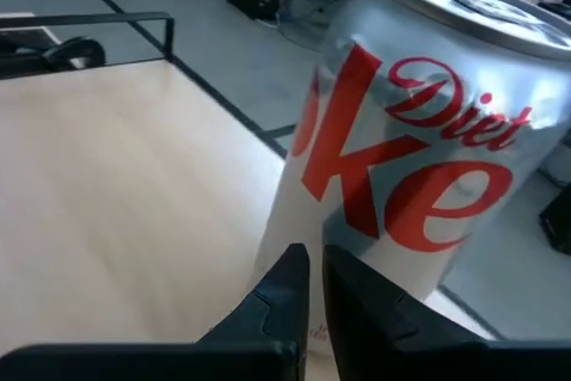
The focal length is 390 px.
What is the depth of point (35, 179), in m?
0.18
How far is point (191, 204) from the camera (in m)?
0.19
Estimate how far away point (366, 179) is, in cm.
9.9
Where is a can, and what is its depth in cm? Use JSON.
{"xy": [441, 102], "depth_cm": 8.3}
